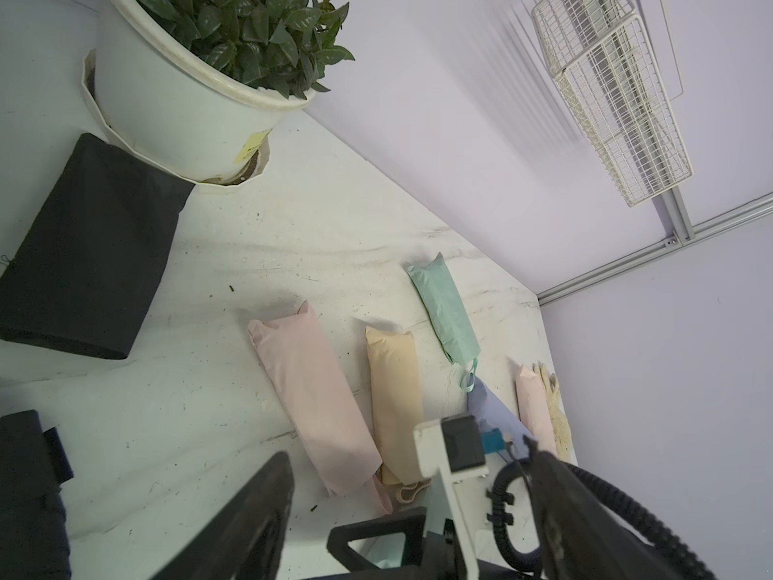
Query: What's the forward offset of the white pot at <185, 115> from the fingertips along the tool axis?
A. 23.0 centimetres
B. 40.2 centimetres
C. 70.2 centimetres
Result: A
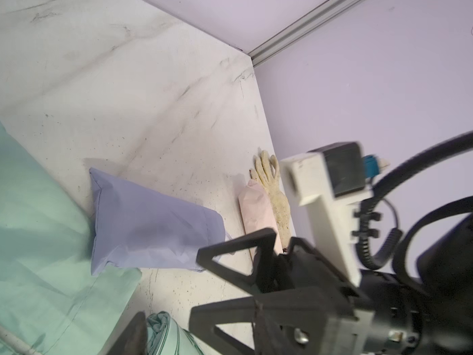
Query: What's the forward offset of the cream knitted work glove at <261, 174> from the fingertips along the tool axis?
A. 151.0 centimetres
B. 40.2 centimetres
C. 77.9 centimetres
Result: B
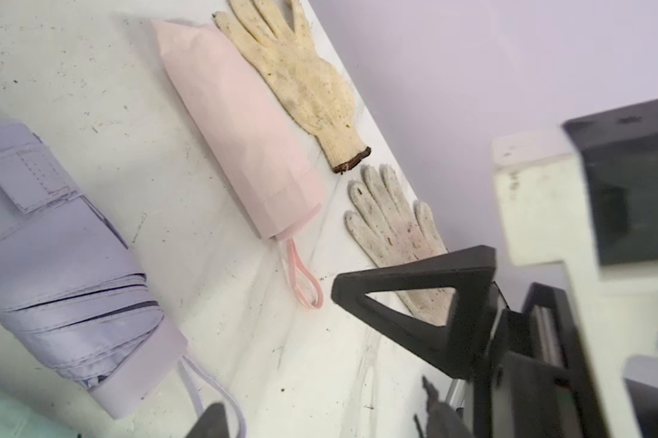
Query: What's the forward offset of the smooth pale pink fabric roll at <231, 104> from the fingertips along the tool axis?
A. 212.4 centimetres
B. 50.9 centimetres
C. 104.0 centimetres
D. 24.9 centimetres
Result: D
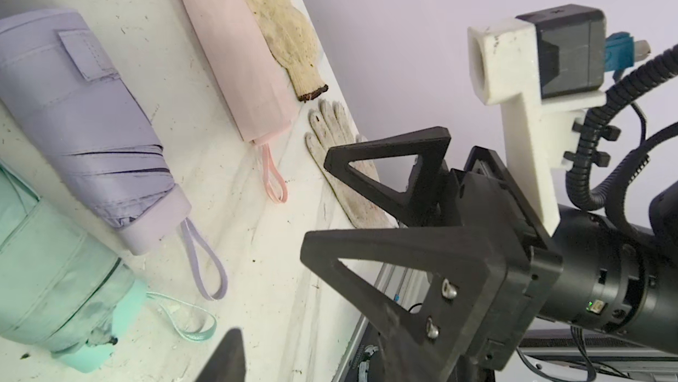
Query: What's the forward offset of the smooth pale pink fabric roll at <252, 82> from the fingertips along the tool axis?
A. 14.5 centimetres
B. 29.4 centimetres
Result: B
